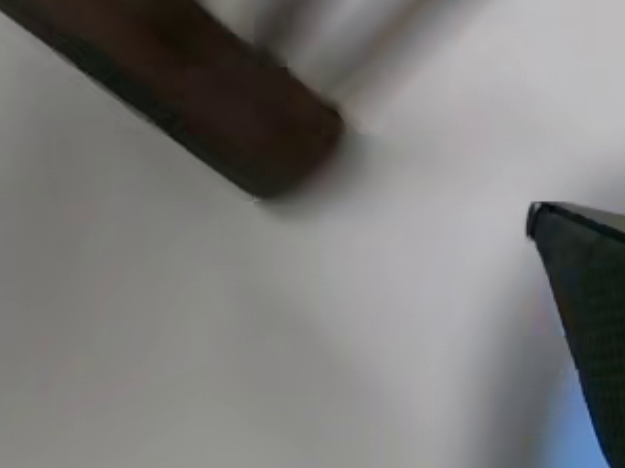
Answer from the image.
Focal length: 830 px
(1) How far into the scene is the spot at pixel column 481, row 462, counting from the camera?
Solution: Somewhere near 207 millimeters.
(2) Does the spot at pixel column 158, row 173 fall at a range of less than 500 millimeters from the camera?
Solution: yes
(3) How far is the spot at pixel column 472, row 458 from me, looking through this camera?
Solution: Around 207 millimeters.
